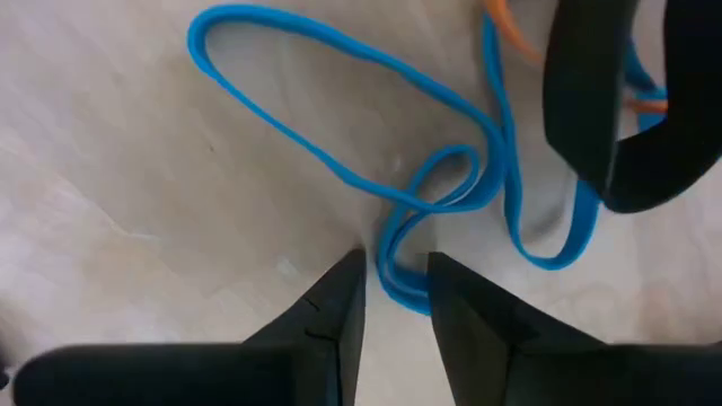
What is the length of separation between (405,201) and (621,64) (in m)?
0.054

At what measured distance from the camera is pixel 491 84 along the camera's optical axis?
8.8cm

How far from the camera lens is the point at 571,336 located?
0.061m

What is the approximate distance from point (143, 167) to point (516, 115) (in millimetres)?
93

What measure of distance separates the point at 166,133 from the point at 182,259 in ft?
0.119

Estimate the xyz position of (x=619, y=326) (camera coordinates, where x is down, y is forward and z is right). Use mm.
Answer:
(44, 131, 93)

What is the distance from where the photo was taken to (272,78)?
0.272 feet

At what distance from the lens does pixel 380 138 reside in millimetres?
91

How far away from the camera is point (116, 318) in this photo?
110 mm

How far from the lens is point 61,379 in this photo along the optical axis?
0.116 feet

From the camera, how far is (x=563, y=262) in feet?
0.359

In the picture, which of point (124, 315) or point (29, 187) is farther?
point (124, 315)

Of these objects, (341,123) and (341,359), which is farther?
(341,123)

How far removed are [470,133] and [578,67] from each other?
2.8 cm

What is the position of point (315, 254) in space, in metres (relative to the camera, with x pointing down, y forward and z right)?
(0.014, 0.105, -0.014)

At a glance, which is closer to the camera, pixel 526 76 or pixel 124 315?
pixel 526 76

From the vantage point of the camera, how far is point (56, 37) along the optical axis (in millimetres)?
76
